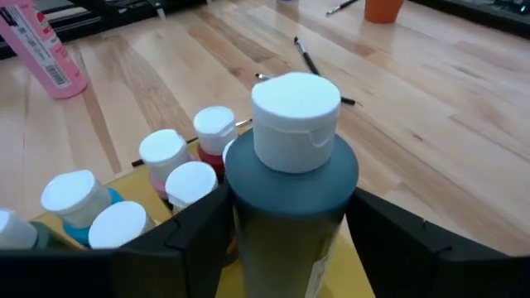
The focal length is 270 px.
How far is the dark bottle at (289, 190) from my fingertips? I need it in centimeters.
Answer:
about 2.3 centimeters
